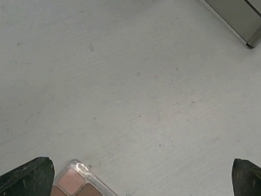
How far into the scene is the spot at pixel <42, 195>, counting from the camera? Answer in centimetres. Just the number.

13.9

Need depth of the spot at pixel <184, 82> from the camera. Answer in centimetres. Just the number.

34.1

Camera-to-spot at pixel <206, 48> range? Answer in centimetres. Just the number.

35.6

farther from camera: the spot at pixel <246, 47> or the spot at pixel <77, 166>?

spot at pixel <246, 47>

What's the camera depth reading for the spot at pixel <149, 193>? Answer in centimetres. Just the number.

30.2

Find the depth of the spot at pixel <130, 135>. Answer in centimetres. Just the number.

31.7

